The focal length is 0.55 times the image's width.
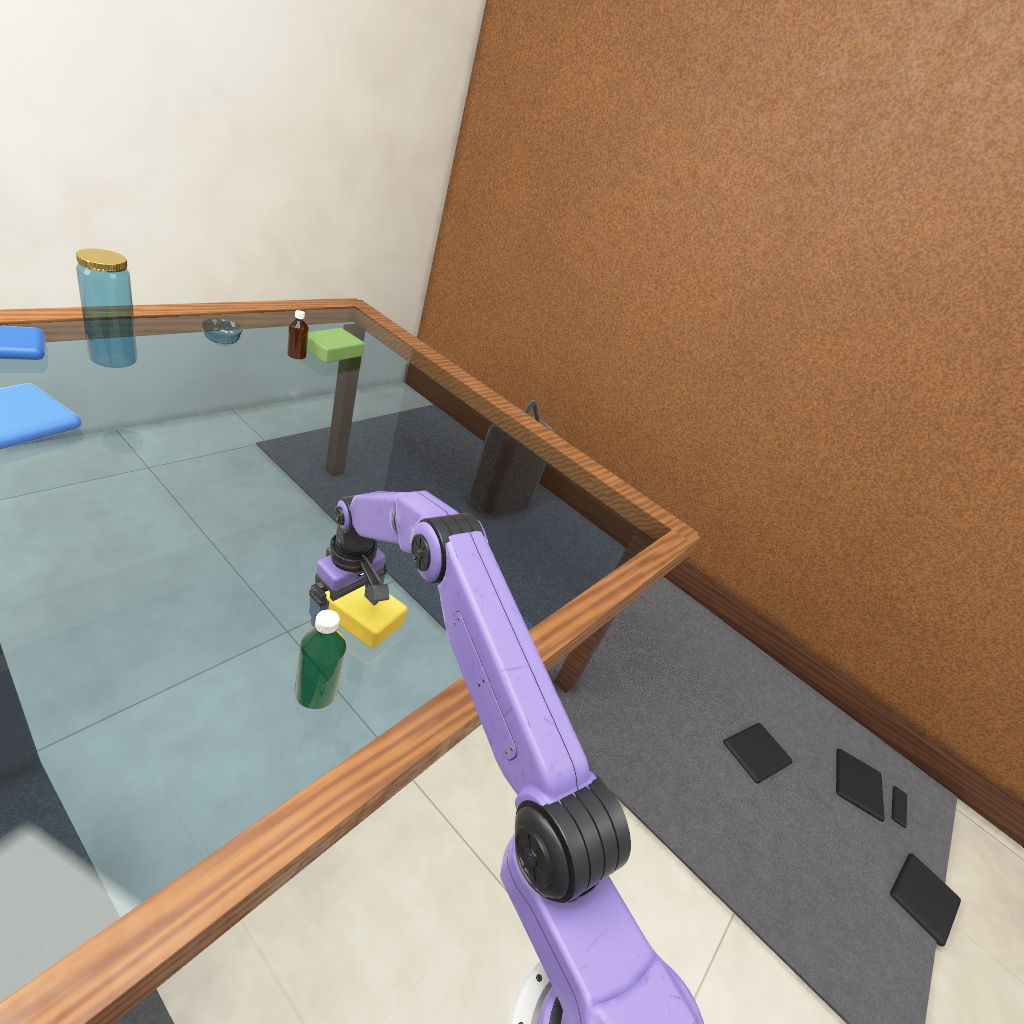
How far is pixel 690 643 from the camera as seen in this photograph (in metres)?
2.42

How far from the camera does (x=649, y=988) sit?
0.46m

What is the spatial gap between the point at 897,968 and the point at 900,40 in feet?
8.78

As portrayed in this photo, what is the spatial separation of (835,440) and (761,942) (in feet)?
5.34

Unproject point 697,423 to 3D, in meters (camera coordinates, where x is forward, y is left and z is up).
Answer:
(2.464, -0.789, 0.377)

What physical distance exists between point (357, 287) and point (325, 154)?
615 mm

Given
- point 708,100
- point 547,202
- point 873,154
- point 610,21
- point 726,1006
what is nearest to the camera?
point 726,1006

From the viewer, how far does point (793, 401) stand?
2196 millimetres

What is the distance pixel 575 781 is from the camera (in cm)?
49.3

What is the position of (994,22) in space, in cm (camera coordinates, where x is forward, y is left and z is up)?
(158.9, -132.4, 134.4)

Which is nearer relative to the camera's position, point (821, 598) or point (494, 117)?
point (821, 598)

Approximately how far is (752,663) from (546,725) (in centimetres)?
221.3

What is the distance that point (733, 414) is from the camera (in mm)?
2355

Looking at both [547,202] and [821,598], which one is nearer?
[821,598]

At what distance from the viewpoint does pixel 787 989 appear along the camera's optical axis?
150.0cm

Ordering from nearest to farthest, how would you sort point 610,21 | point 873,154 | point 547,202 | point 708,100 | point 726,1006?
point 726,1006, point 873,154, point 708,100, point 610,21, point 547,202

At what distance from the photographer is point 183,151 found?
203.9cm

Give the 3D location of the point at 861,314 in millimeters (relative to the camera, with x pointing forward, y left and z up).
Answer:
(1978, -1194, 675)

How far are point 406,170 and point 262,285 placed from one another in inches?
34.48

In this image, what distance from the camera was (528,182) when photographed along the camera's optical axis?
2646mm

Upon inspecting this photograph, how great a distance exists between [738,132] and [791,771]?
227.2cm

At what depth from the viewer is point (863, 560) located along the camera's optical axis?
2201mm

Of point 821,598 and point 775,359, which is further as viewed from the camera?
point 821,598
